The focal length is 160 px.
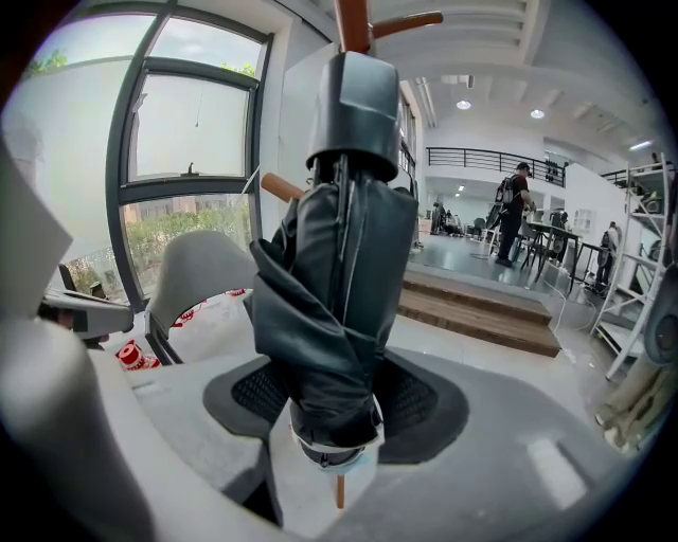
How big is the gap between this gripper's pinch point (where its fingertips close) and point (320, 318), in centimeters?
4.5

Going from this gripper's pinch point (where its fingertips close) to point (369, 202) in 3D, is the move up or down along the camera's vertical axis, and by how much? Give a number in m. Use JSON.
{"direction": "up", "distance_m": 0.082}

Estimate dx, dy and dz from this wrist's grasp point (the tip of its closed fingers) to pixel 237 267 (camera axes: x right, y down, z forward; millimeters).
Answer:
(-400, -61, 488)

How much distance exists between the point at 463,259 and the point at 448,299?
1.119 m

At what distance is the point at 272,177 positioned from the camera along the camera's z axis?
13.1 cm

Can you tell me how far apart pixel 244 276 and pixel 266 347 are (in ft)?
2.097

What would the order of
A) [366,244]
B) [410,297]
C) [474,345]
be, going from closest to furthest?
[366,244] < [474,345] < [410,297]

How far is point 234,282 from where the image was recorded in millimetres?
604

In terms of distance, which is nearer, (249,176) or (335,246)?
(335,246)

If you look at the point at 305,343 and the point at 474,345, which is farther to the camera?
the point at 474,345

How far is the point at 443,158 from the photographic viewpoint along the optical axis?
4320 millimetres

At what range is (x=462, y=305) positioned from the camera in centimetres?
119.1

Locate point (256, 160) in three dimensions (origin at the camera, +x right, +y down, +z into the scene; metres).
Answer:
(-0.573, -0.776, 0.942)

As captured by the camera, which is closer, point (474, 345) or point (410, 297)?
point (474, 345)

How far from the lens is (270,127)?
805mm

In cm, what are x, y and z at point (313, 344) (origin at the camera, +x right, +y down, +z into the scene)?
(-1.2, 3.7, 7.4)

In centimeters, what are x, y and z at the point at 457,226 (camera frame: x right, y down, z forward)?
(403.8, -146.3, 459.3)

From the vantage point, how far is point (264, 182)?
0.432ft

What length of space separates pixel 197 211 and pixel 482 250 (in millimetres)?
4337

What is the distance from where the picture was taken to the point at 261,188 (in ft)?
3.317

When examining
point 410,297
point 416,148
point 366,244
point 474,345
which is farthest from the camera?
point 416,148

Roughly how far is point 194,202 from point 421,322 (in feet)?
6.124

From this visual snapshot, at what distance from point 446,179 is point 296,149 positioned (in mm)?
6049

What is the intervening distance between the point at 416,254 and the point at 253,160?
2115 millimetres

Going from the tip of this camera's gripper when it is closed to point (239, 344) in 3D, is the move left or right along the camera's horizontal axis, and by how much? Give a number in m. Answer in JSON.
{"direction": "left", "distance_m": 0.328}

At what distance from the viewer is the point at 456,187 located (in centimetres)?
441.9

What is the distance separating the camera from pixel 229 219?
1041mm
